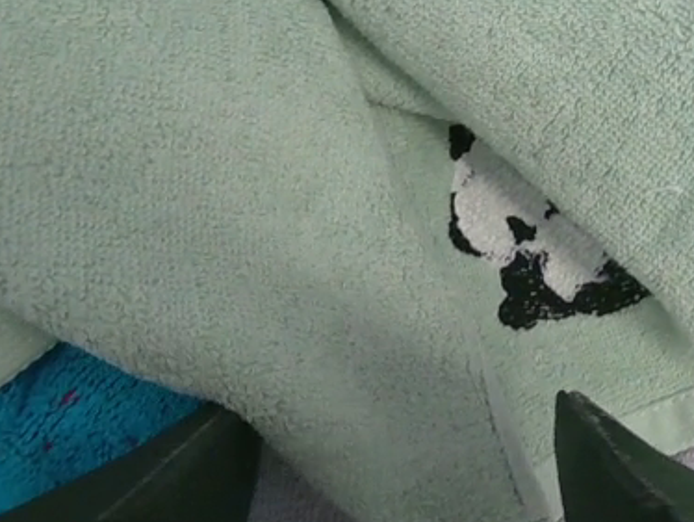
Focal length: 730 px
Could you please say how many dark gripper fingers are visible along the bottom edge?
Two
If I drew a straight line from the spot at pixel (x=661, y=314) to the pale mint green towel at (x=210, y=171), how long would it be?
Approximately 11.2 centimeters.
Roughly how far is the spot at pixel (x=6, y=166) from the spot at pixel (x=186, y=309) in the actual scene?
It comes to 3.9 centimeters.
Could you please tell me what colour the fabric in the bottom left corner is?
Bright blue
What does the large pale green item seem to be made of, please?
Soft terry cloth fabric
